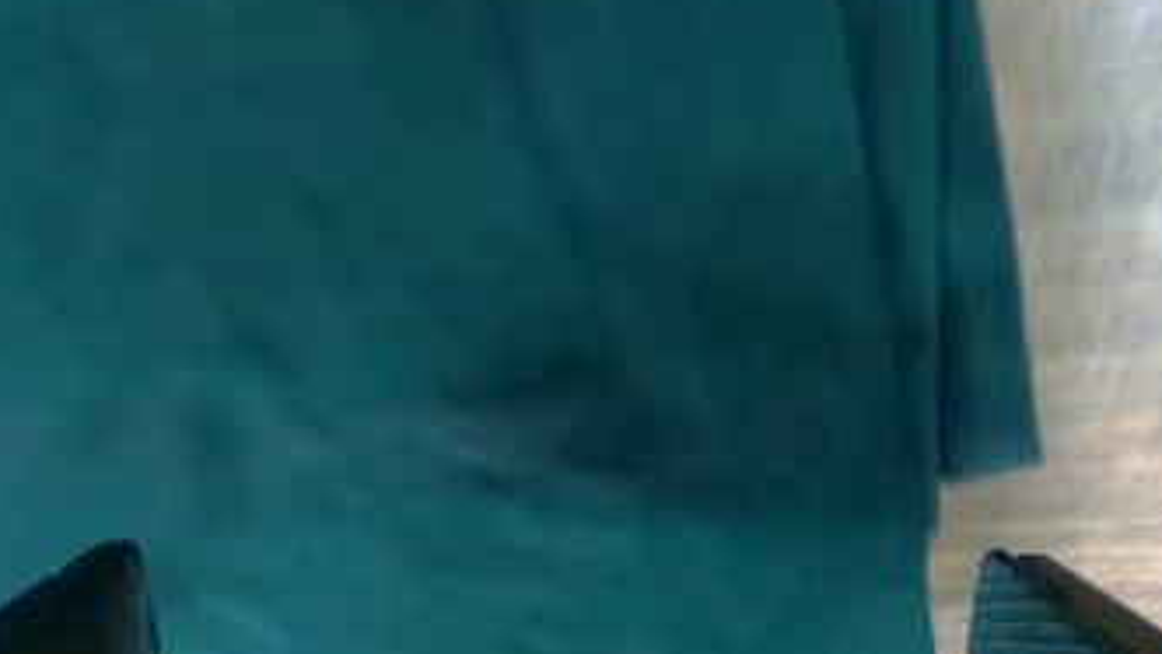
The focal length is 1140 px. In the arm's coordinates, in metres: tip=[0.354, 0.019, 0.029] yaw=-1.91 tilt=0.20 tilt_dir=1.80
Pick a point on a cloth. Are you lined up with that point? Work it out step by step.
Cloth: at (236, 124)
Where the gripper would land: (643, 336)
Gap right in the image ≈ -0.046 m
Gap up in the image ≈ 0.020 m
Image right, in the arm's axes = (cos(yaw), sin(yaw)) = (cos(-1.91), sin(-1.91)) = (-0.333, -0.943)
Image up, in the arm's axes = (-sin(yaw), cos(yaw)) = (0.943, -0.333)
Move = gap right × image right + gap up × image up = -0.046 × (-0.333, -0.943) + 0.020 × (0.943, -0.333) = (0.034, 0.037) m
Goal = tip + move = (0.354, 0.019) + (0.034, 0.037) = (0.388, 0.056) m
Distance to move = √(0.034² + 0.037²) = 0.050 m
Lined up (within 0.02 m)? 0.050 ≥ 0.02, so no
